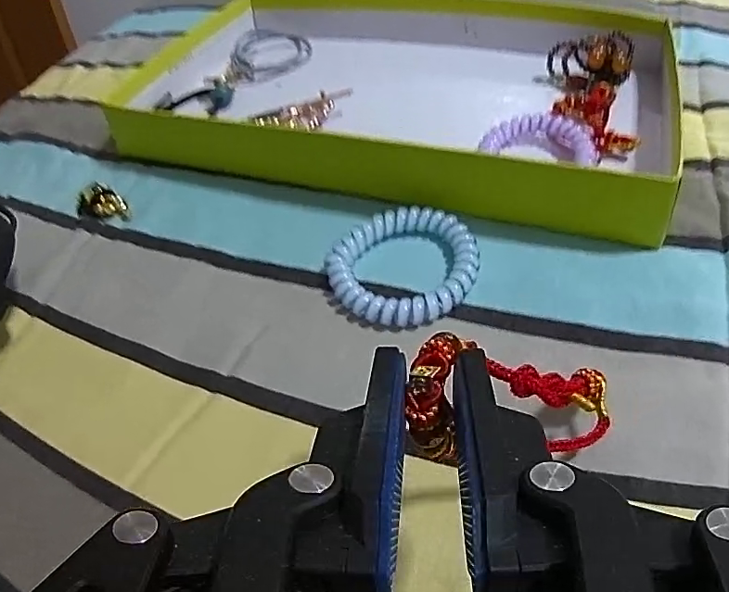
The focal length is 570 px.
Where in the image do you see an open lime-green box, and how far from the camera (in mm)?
(391, 168), 217 mm

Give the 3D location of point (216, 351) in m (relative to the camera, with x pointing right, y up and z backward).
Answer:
(-0.053, -0.020, -0.199)

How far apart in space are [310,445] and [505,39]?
255mm

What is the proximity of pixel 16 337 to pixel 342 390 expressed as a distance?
0.493 ft

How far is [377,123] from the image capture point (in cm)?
27.3

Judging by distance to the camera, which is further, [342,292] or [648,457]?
[342,292]

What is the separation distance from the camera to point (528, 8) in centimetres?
28.6

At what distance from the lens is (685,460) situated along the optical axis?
0.472ft

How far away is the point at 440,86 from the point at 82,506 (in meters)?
0.259

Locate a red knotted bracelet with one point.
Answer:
[535, 381]

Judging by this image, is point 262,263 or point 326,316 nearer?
point 326,316

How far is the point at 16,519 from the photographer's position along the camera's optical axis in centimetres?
16.0

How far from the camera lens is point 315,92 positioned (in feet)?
0.994

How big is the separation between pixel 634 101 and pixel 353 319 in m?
0.188

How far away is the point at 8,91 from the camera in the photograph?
3.282ft

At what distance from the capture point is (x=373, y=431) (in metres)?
0.089

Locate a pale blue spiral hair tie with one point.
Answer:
(405, 274)

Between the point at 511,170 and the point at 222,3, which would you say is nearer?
the point at 511,170

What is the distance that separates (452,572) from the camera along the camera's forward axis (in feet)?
0.456

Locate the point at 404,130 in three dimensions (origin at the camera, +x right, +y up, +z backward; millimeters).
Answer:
(19, 79, -266)
